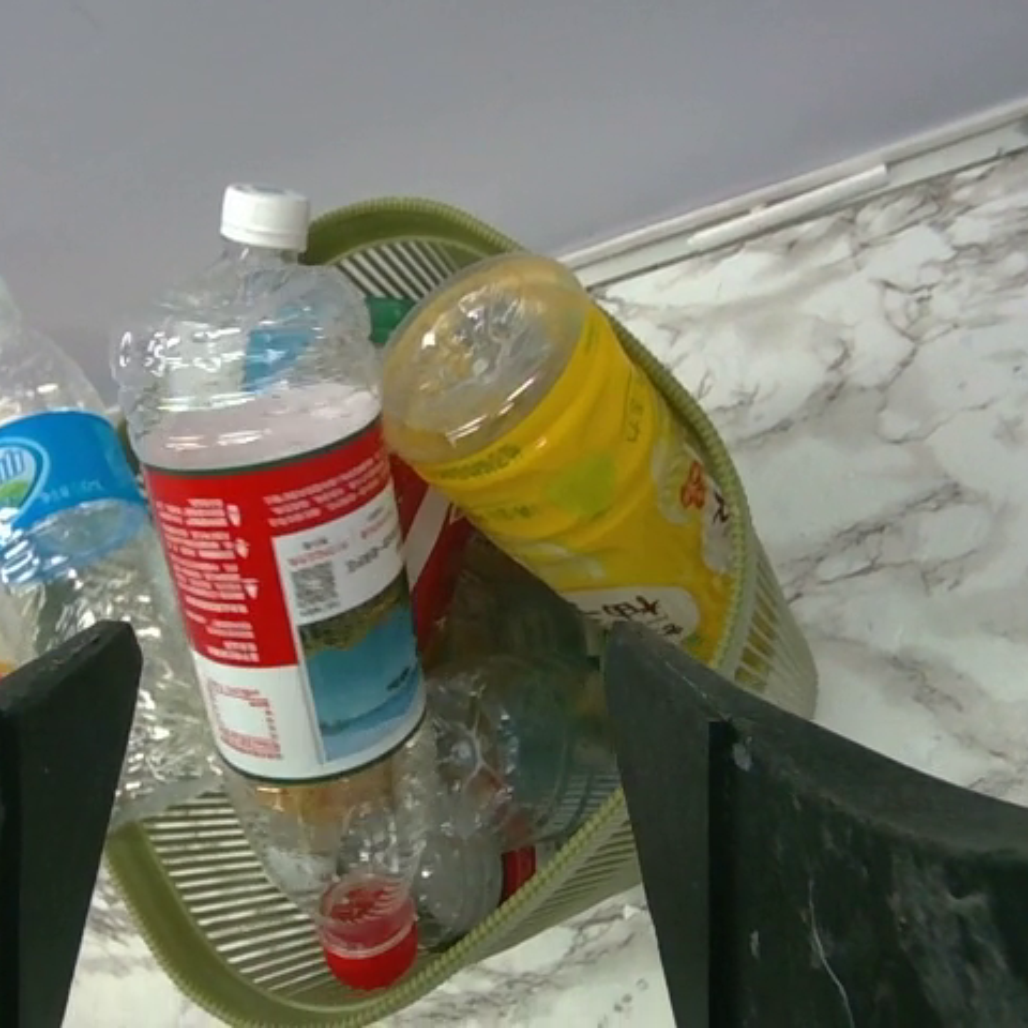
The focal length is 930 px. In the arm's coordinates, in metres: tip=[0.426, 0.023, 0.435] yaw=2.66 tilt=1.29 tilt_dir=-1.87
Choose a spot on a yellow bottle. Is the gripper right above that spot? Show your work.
Yellow bottle: pixel (530, 422)
Going straight down, the gripper lands at: (802, 793)
Error right in the picture: about 0.001 m
Error up in the picture: about 0.067 m
Picture right, in the arm's axes = (cos(yaw), sin(yaw)) = (cos(2.66), sin(2.66)) = (-0.886, 0.463)
Picture up, in the arm's axes = (-sin(yaw), cos(yaw)) = (-0.463, -0.886)
Move = error right * picture right + error up * picture up = 0.001 * (-0.886, 0.463) + 0.067 * (-0.463, -0.886) = (-0.032, -0.059) m
Goal = tip + move = (0.426, 0.023) + (-0.032, -0.059) = (0.394, -0.036) m
Length of the move = sqrt((-0.032)^2 + (-0.059)^2) = 0.067 m
Lined up (within 0.02 m)? 0.067 >= 0.02, so no
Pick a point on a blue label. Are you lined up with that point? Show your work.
Blue label: pixel (43, 465)
Going straight down, the gripper lands at: (802, 793)
Error right in the picture: about -0.181 m
Error up in the picture: about 0.097 m
Picture right, in the arm's axes = (cos(yaw), sin(yaw)) = (cos(2.66), sin(2.66)) = (-0.886, 0.463)
Picture up, in the arm's axes = (-sin(yaw), cos(yaw)) = (-0.463, -0.886)
Move = error right * picture right + error up * picture up = -0.181 * (-0.886, 0.463) + 0.097 * (-0.463, -0.886) = (0.115, -0.170) m
Goal = tip + move = (0.426, 0.023) + (0.115, -0.170) = (0.541, -0.147) m
Length of the move = sqrt(0.115^2 + (-0.170)^2) = 0.205 m
Lined up (within 0.02 m)? 0.205 >= 0.02, so no
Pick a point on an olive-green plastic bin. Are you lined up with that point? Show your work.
Olive-green plastic bin: pixel (228, 932)
Going straight down, the gripper lands at: (802, 793)
Error right in the picture: about -0.152 m
Error up in the picture: about -0.057 m
Picture right, in the arm's axes = (cos(yaw), sin(yaw)) = (cos(2.66), sin(2.66)) = (-0.886, 0.463)
Picture up, in the arm's axes = (-sin(yaw), cos(yaw)) = (-0.463, -0.886)
Move = error right * picture right + error up * picture up = -0.152 * (-0.886, 0.463) + (-0.057) * (-0.463, -0.886) = (0.161, -0.020) m
Goal = tip + move = (0.426, 0.023) + (0.161, -0.020) = (0.587, 0.003) m
Length of the move = sqrt(0.161^2 + (-0.020)^2) = 0.162 m
Lined up (within 0.02 m)? 0.162 >= 0.02, so no
